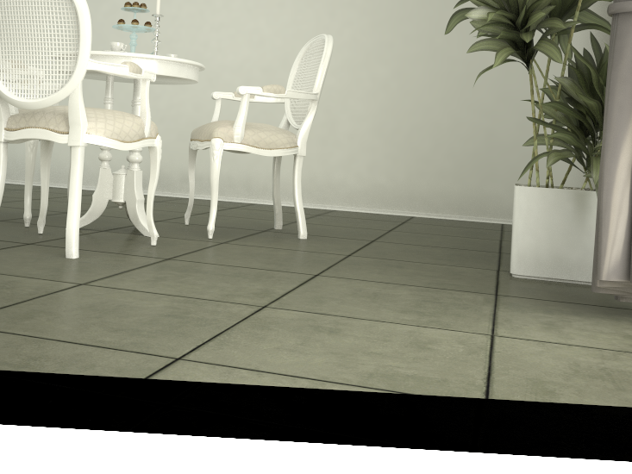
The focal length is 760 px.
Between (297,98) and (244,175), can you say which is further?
(244,175)

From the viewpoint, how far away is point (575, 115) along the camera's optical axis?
288 centimetres

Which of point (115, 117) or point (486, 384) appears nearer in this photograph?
point (486, 384)

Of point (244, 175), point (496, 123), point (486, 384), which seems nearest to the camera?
point (486, 384)

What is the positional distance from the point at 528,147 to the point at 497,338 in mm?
3652

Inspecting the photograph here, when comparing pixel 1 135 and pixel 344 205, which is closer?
pixel 1 135

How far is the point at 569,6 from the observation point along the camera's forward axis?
3241 mm

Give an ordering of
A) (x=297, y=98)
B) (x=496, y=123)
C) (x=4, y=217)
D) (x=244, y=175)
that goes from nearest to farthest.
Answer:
(x=297, y=98), (x=4, y=217), (x=496, y=123), (x=244, y=175)

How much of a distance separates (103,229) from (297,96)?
45.1 inches

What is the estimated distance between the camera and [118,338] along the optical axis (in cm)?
174

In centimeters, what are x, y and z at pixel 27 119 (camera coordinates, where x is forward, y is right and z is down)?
(281, -110, -44)

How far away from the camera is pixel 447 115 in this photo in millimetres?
5514

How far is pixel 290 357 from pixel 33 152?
2.35 m

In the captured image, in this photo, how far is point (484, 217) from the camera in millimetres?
5527

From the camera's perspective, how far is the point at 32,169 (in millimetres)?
3558

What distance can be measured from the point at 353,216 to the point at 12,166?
10.3 feet

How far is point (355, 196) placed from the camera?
18.8 feet

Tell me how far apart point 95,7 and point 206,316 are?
4.87m

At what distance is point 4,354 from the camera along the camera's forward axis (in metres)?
1.55

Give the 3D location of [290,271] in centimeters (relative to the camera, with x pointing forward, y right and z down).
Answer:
(281, -10, 13)

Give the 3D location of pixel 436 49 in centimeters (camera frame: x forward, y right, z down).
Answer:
(548, 88, -136)

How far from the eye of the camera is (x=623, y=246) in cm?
231

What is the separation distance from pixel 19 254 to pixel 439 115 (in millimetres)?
3521
